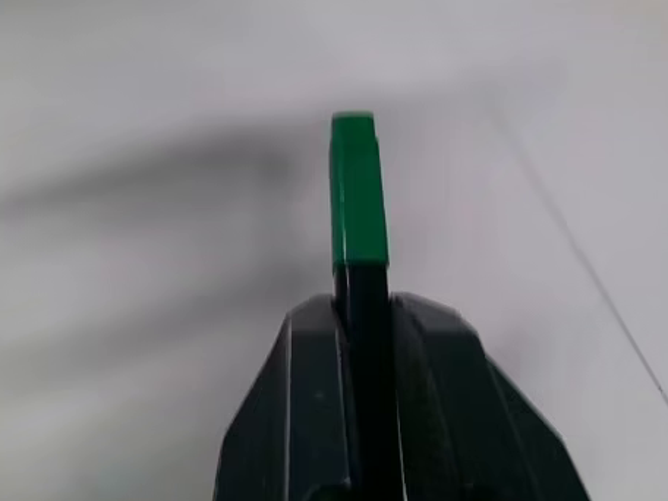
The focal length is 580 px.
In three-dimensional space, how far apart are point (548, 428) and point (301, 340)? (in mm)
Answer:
32
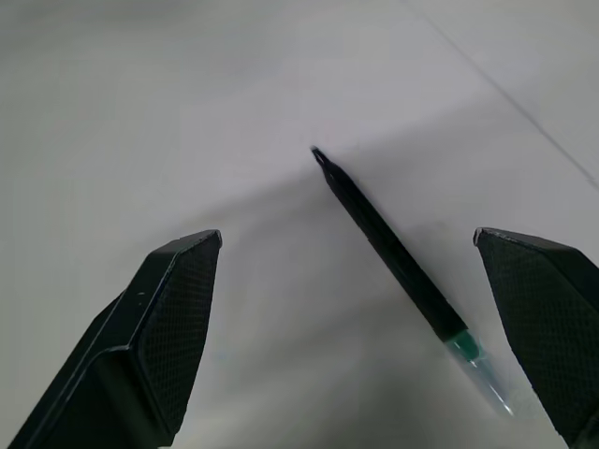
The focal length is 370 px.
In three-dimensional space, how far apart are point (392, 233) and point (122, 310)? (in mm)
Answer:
136
